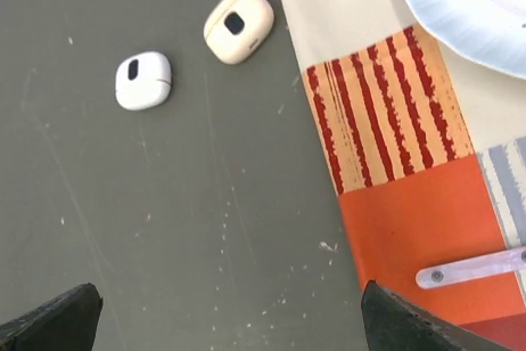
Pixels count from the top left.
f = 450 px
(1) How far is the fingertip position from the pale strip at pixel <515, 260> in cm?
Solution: 17.5
